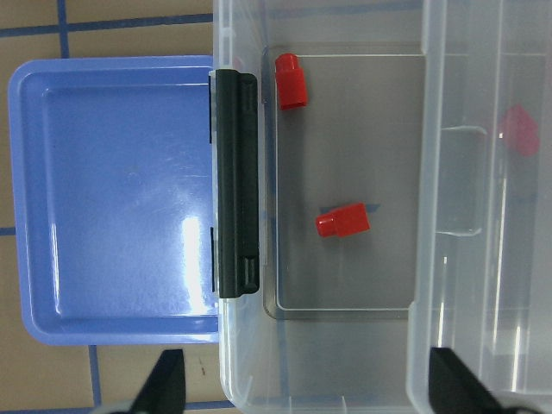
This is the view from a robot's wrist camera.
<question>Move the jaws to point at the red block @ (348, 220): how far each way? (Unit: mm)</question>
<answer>66 mm right / 14 mm up</answer>
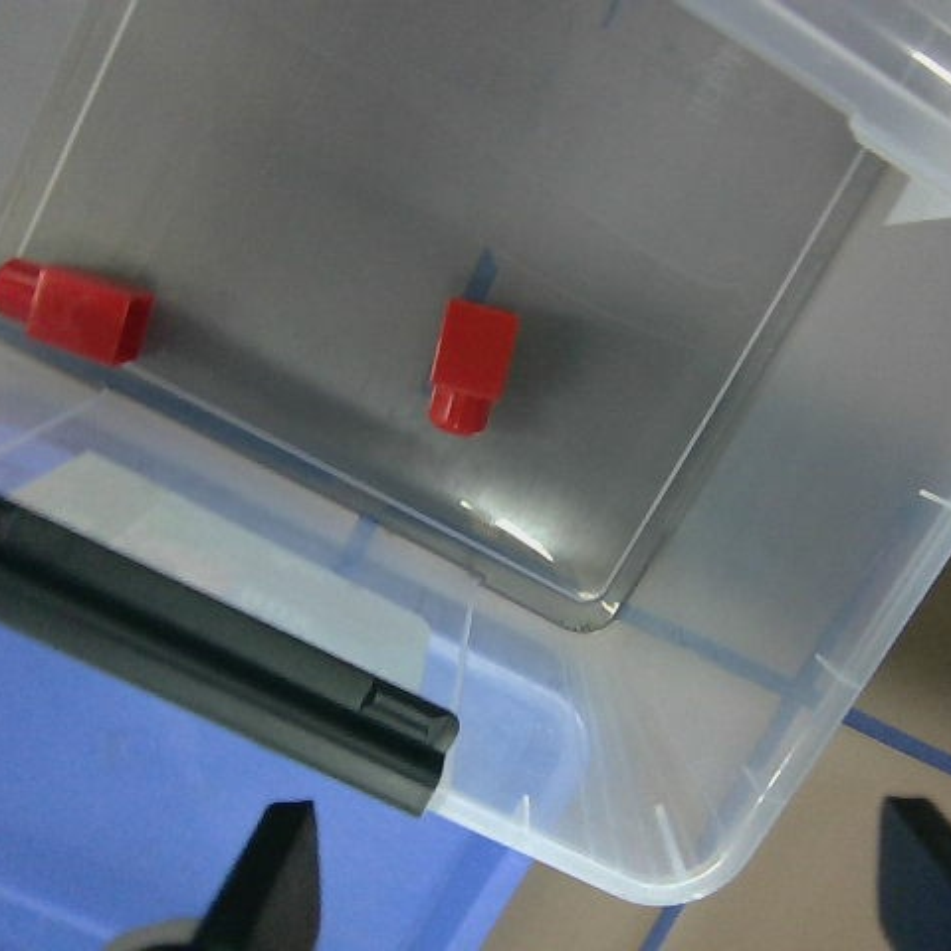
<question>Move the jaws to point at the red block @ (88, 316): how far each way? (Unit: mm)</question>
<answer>195 mm left / 101 mm up</answer>
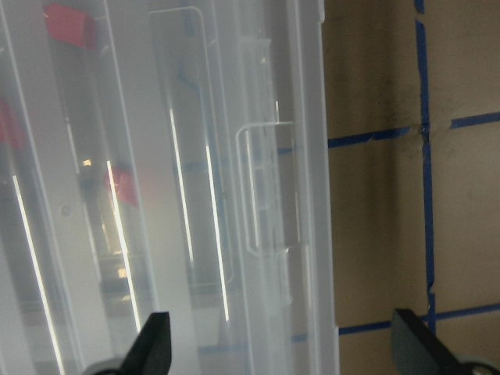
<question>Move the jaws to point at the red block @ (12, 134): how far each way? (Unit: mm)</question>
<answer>185 mm left / 87 mm up</answer>
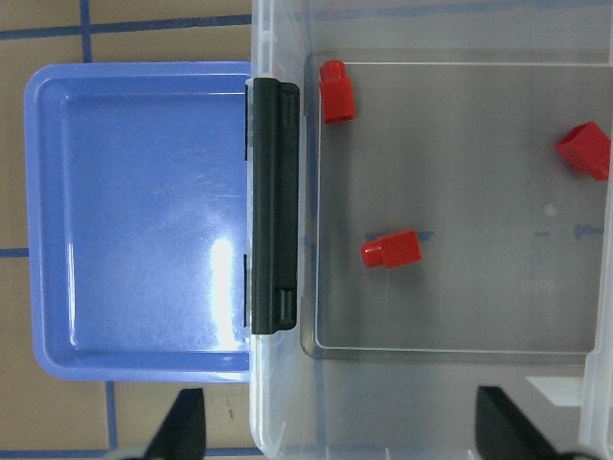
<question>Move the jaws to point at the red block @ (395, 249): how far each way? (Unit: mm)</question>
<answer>73 mm right / 10 mm up</answer>
